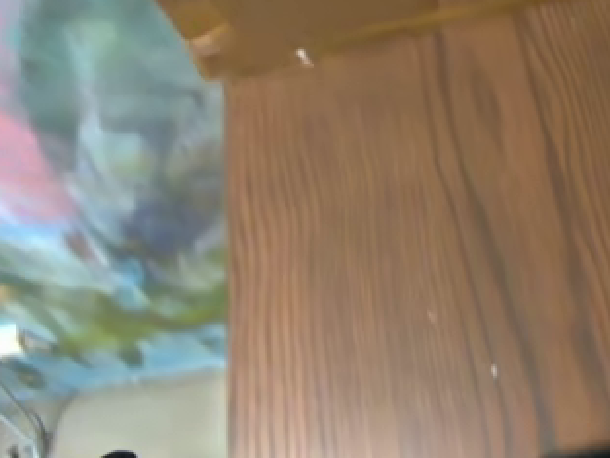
Camera distance of the spot at [406, 363]? 42.4 centimetres
camera to the spot at [486, 84] distance pls 49.9 centimetres
Guess how far the spot at [449, 121] is from the lens. 49.7 centimetres
Which of these is closer to the viewer: the spot at [527, 418] or the spot at [464, 234]? the spot at [527, 418]
How far away from the viewer does the spot at [579, 176] sit? 43.8 centimetres
Guess how far the spot at [324, 334] is from the lens. 45.5 centimetres
What's the distance between the spot at [527, 418] and the spot at [449, 121]? 23.7 centimetres
